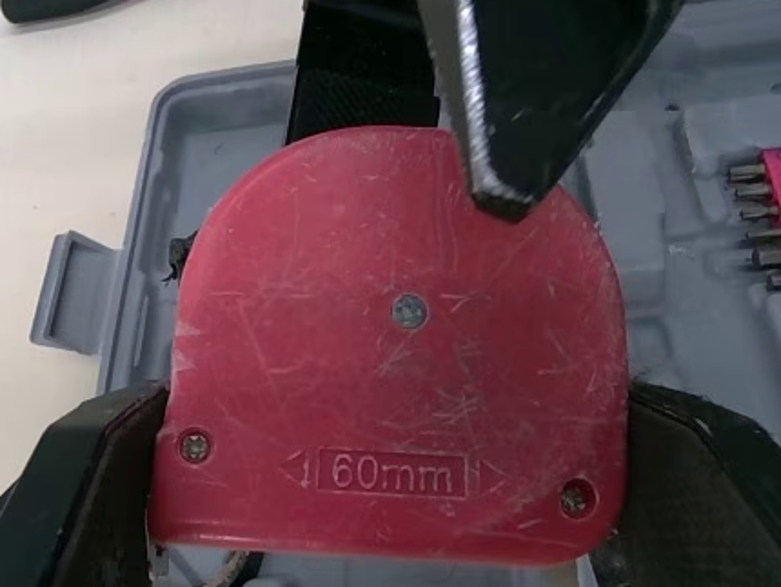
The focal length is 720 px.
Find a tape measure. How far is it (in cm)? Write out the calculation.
Position in the image: (398, 377)
Edge pixels: (176, 330), (626, 355)
Size in pixels = √((626 − 176)² + (355 − 330)²) = 451 px
True size ≈ 5.5 cm
Depth = focal length × true size / size in pixels = 720 × 5.5 / 451 = 8.8 cm
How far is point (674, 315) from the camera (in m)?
0.20
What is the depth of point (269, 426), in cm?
8.6
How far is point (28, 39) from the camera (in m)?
0.34
